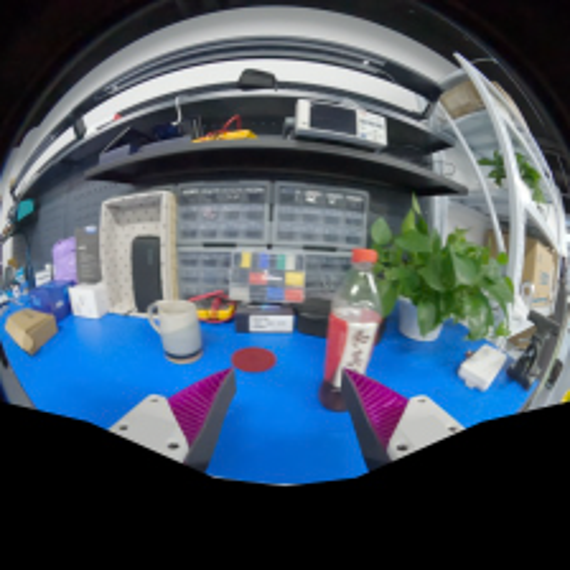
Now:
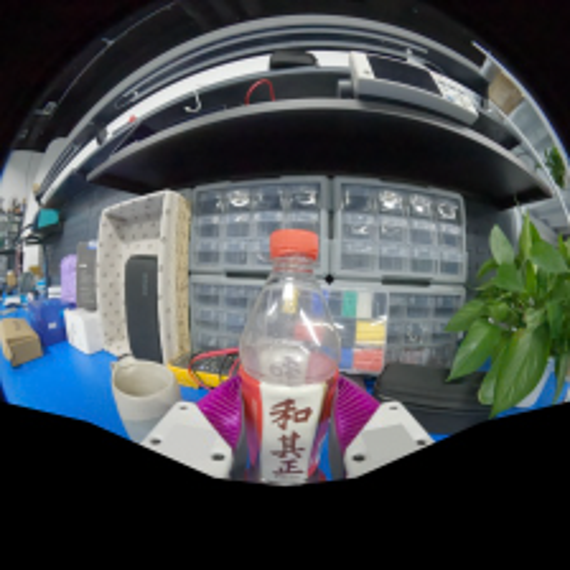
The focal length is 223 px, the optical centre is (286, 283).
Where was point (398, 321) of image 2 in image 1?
[314, 273]
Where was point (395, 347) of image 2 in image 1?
[313, 289]
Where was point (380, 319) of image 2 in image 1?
[300, 271]
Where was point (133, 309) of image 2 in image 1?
[139, 274]
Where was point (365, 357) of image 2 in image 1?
[291, 293]
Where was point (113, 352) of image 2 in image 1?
[117, 312]
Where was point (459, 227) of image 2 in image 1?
[361, 214]
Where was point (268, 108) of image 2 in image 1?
[238, 143]
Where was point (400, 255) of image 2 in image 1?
[316, 232]
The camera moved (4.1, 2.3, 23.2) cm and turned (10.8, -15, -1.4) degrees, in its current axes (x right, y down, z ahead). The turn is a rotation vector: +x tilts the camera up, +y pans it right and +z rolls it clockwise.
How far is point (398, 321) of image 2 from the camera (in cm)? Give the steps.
Same point in image 1: (314, 273)
Lens distortion: too large to triangulate
Depth ≈ 36.7 cm
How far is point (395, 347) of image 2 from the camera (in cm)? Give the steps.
Same point in image 1: (313, 289)
Lens distortion: too large to triangulate
Depth ≈ 37.0 cm
